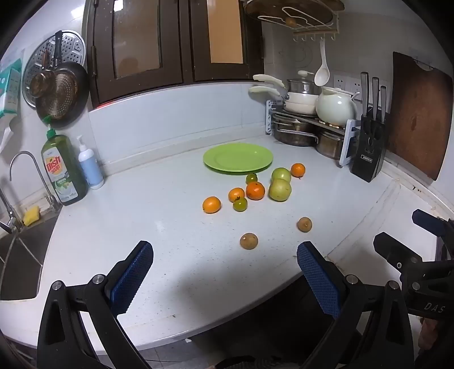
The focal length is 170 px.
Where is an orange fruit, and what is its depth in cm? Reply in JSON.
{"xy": [254, 188], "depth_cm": 37.0}
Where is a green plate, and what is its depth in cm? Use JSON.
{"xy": [238, 158], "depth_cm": 56.1}
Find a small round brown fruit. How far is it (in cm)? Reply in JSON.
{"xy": [248, 241], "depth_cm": 27.0}
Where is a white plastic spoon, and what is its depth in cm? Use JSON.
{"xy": [322, 76], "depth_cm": 48.6}
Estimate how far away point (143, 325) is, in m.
0.17
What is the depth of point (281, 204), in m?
0.37
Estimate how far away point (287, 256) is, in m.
0.26
